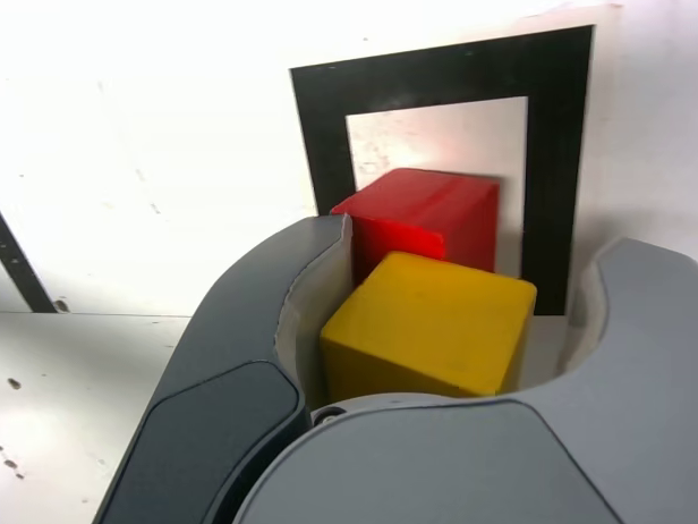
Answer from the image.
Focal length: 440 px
Quick one: depth of the spot at pixel 206,320, in mm? A rough figure will do. Answer in a sentence.
Answer: The distance from the camera to the spot at pixel 206,320 is 85 millimeters.
Which is nearer to the camera, would you say: the spot at pixel 161,101 or the spot at pixel 683,151? Answer in a sentence.
Answer: For the spot at pixel 161,101 versus the spot at pixel 683,151, closer to the camera is the spot at pixel 683,151.
If you measured straight from the spot at pixel 440,98 to the spot at pixel 161,101 with a ruler, what would you get, in mm? A rough figure will do. Answer in a sentence.
Answer: Between the spot at pixel 440,98 and the spot at pixel 161,101, the distance is 107 millimeters.
Please report the distance between the lens and the spot at pixel 440,98. Use mm. A rough figure will do. Answer in a sentence.
Answer: Measured from the camera, the spot at pixel 440,98 is 149 millimeters away.
Which would the camera see as farther away: the spot at pixel 255,352 or the spot at pixel 51,65? Answer in a sentence.
Answer: Given the spot at pixel 255,352 and the spot at pixel 51,65, the farther one from the lens is the spot at pixel 51,65.
